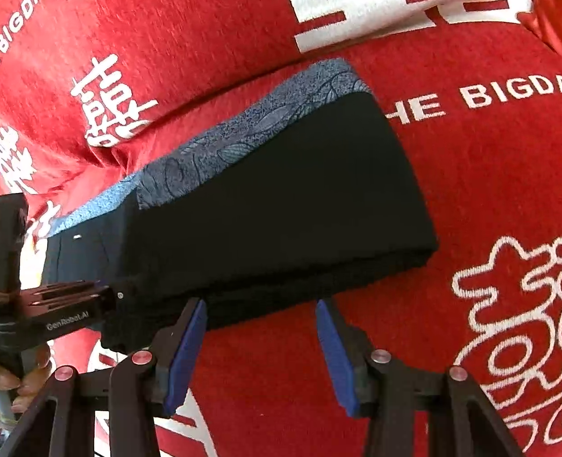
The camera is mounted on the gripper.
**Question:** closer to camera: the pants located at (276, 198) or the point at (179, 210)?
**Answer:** pants located at (276, 198)

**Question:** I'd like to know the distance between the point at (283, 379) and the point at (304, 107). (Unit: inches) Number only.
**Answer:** 7.7

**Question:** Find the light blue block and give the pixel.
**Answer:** not in the image

